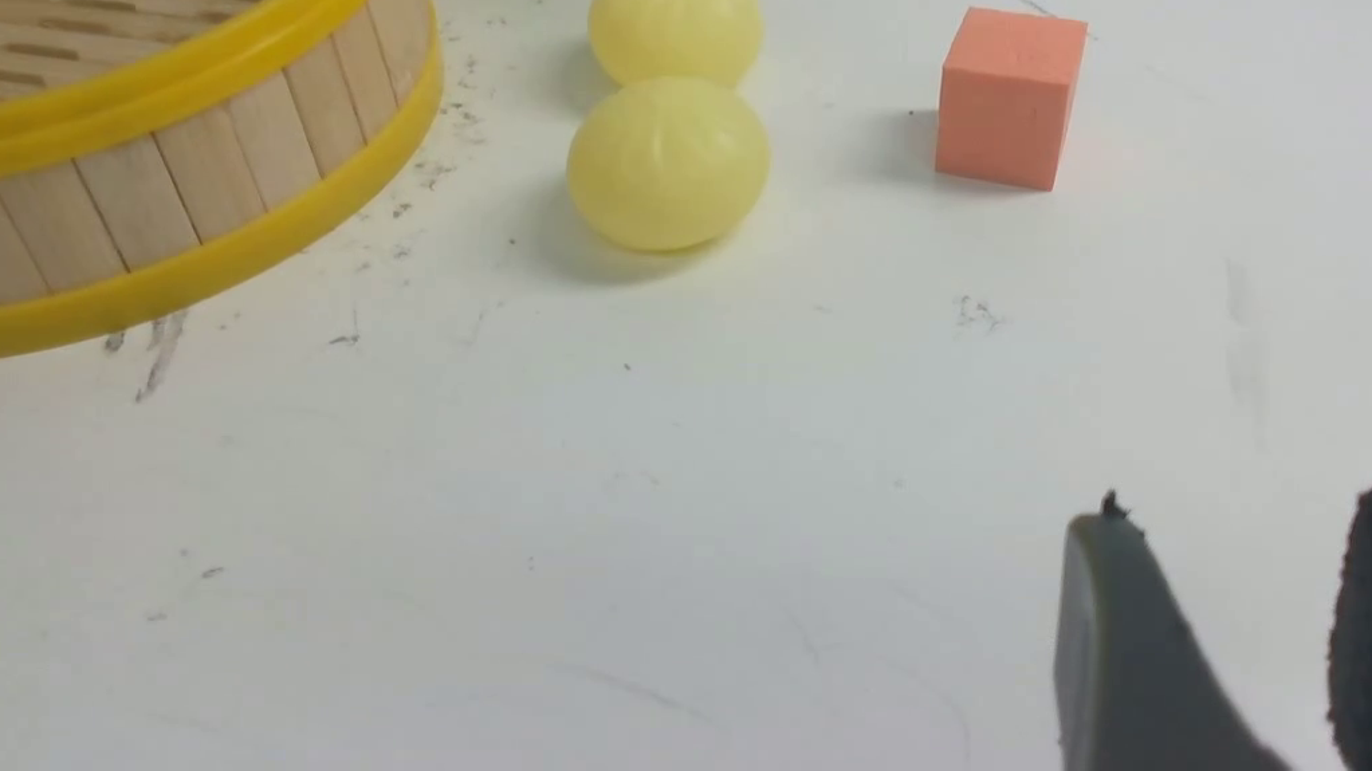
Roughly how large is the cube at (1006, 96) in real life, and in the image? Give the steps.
True span ≈ 4.8 cm
Edge pixels: (991, 180), (1021, 14)
Span in the image = sqrt((1021 - 991)^2 + (180 - 14)^2) = 169 px
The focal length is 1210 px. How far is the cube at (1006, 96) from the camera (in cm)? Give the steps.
Distance = focal length * true span / span in the image = 1210 * 4.8 / 169 = 34.4 cm
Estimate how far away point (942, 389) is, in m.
0.301
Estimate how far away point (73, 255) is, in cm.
30.7
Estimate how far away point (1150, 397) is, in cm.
29.7
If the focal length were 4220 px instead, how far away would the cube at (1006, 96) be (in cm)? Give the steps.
Distance = focal length * true span / span in the image = 4220 * 4.8 / 169 = 119.9 cm
